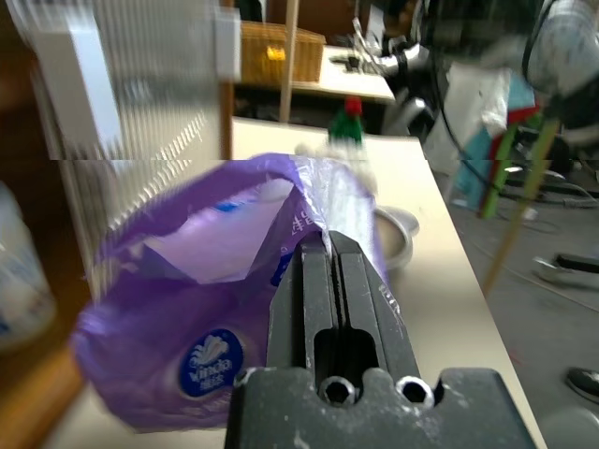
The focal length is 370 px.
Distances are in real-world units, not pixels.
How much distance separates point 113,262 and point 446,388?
109mm

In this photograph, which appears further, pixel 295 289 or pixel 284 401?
pixel 295 289

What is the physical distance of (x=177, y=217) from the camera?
0.421 ft

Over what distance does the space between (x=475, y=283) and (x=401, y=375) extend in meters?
0.382

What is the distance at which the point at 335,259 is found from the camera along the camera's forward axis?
0.089 m

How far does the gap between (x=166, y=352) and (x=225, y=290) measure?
0.029 m

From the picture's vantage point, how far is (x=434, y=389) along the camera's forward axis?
2.45 inches

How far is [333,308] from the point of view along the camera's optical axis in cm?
7.5

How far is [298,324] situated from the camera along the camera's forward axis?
0.070m

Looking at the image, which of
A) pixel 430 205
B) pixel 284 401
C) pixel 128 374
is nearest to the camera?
pixel 284 401

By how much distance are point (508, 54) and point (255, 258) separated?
330 millimetres

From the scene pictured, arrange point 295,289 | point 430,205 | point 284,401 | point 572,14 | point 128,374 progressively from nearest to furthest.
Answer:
point 284,401
point 295,289
point 128,374
point 572,14
point 430,205

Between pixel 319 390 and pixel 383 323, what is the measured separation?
18mm

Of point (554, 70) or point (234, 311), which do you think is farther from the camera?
point (554, 70)

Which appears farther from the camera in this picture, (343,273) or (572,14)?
(572,14)

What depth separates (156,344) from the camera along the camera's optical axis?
120mm

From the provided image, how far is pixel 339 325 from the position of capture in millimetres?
72

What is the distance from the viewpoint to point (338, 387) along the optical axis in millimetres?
62

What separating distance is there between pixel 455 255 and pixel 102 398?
41.3 cm

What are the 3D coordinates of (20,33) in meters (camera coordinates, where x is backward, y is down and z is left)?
(-0.153, -0.081, 0.117)

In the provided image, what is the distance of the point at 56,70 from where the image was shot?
0.554 feet

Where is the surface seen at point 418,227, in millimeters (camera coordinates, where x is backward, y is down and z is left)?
(-464, 2, -150)

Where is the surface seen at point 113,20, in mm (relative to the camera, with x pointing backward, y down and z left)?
(-203, -116, 104)
